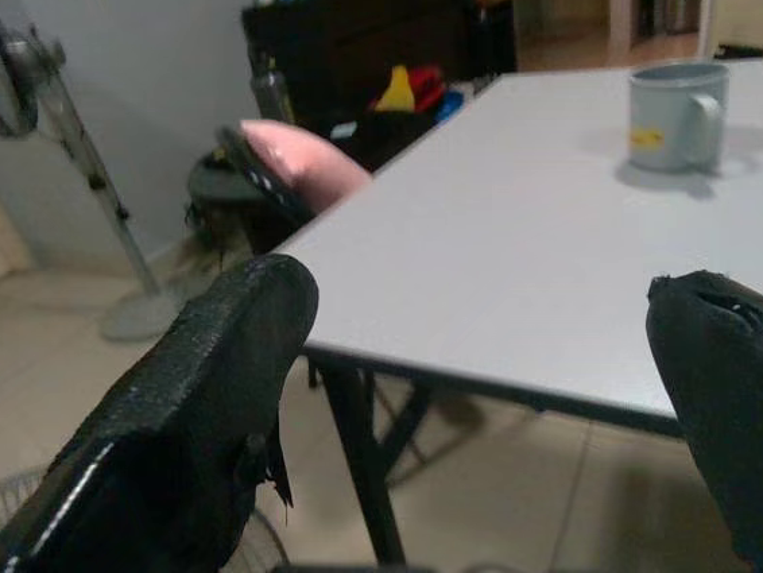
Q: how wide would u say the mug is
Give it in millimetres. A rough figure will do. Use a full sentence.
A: For the mug, the width is 75 millimeters.
